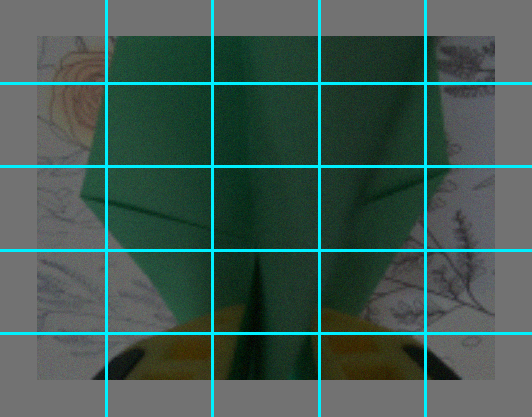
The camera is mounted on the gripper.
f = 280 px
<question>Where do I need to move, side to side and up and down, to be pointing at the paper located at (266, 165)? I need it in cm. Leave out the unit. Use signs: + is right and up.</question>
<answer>[-0.2, +5.0]</answer>
